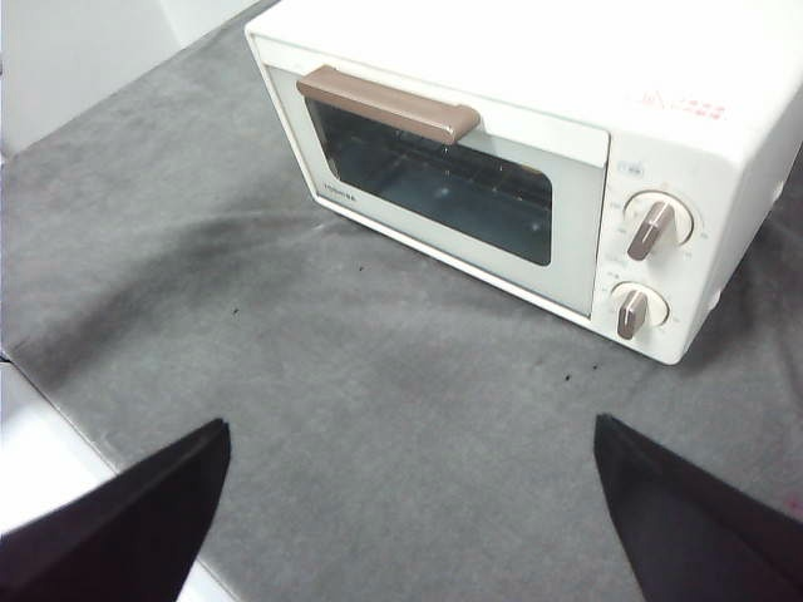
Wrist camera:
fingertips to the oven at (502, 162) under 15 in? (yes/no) yes
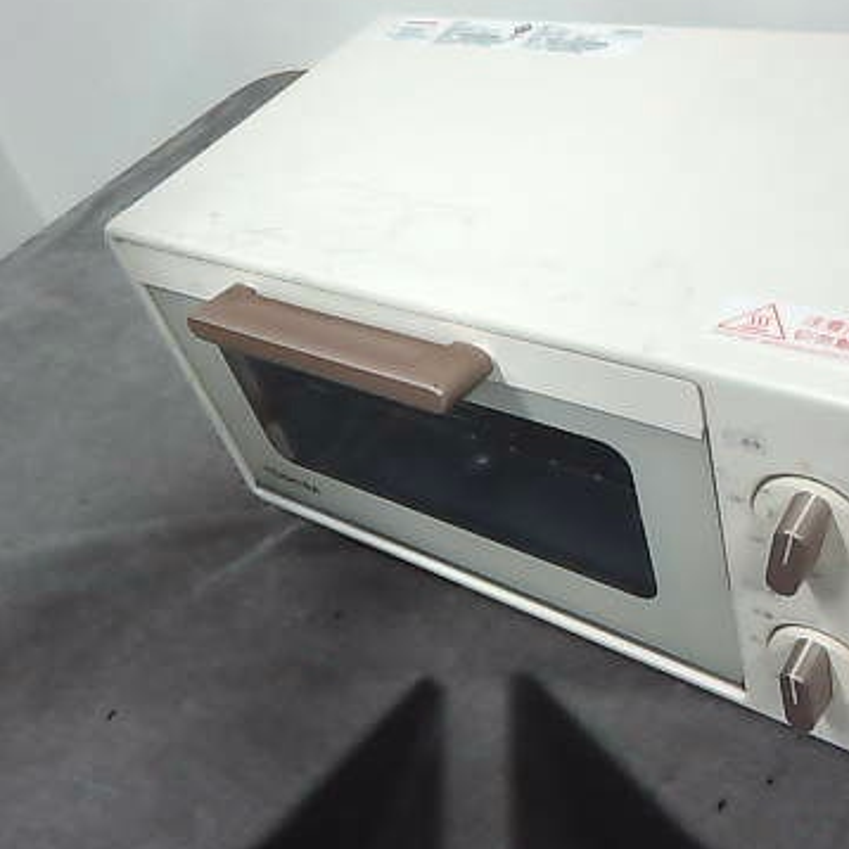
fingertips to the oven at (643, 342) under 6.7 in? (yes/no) no
